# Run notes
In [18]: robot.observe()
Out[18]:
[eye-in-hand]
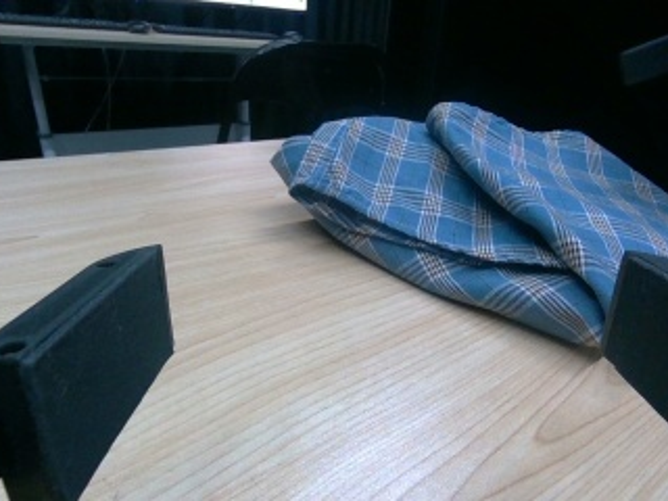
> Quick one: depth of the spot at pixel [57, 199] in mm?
356 mm
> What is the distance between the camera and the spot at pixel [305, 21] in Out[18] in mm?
2025 mm
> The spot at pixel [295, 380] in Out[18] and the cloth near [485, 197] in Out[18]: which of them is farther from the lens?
the cloth near [485, 197] in Out[18]
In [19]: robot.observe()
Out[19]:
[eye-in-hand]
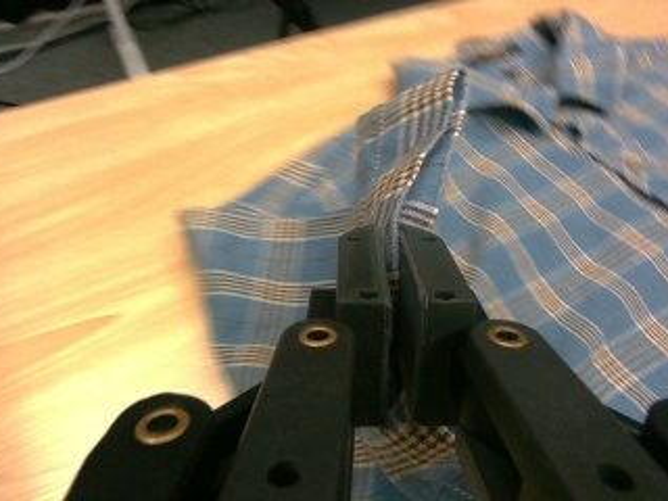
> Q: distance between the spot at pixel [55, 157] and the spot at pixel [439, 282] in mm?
289 mm
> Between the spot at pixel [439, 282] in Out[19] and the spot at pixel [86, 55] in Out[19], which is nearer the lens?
the spot at pixel [439, 282] in Out[19]
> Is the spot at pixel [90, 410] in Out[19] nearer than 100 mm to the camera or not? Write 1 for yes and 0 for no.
0
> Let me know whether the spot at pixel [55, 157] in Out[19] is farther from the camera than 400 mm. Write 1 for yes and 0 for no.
0
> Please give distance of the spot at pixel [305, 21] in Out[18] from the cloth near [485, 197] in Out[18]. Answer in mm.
2012 mm
